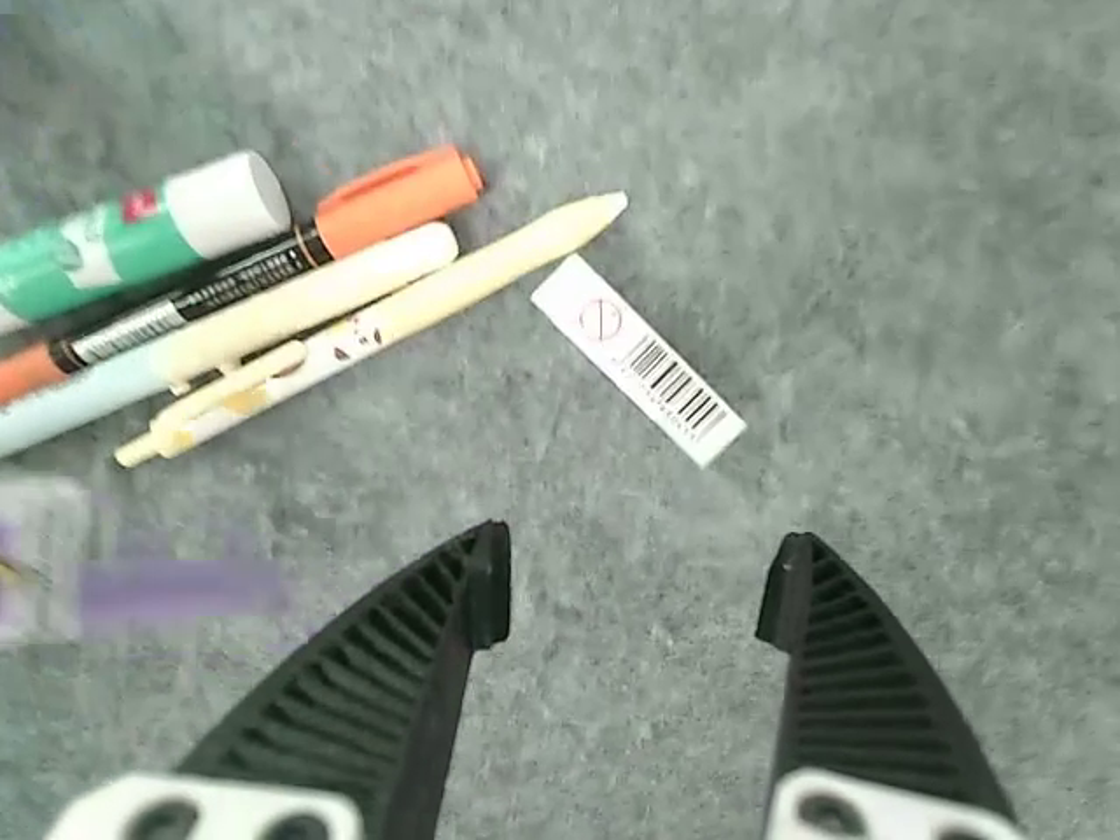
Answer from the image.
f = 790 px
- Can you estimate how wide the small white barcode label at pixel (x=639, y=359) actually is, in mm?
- Approximately 16 millimetres.
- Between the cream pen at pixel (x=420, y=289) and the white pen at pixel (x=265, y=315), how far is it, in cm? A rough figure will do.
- My estimate is 4 centimetres.
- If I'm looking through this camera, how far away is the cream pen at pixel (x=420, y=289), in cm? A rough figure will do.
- I'd say 19 centimetres.
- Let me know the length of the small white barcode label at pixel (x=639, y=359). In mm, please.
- About 58 millimetres, I think.
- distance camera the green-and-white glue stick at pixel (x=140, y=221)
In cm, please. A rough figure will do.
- Roughly 18 centimetres.
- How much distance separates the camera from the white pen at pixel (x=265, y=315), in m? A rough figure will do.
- Somewhere near 0.19 metres.
